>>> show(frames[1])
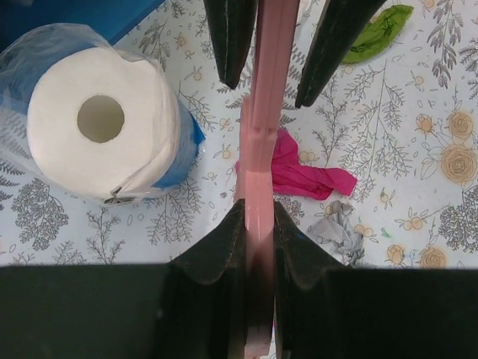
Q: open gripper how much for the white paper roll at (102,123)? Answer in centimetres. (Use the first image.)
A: 11.0 cm
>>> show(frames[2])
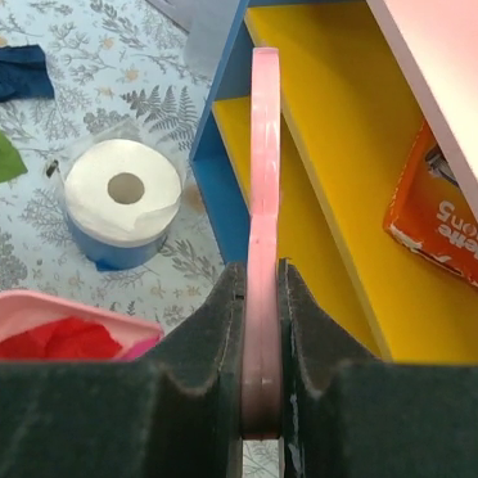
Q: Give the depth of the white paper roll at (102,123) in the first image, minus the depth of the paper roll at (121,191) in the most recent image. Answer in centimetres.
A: -25.5 cm
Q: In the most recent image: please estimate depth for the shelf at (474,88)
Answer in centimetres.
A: 24.9 cm
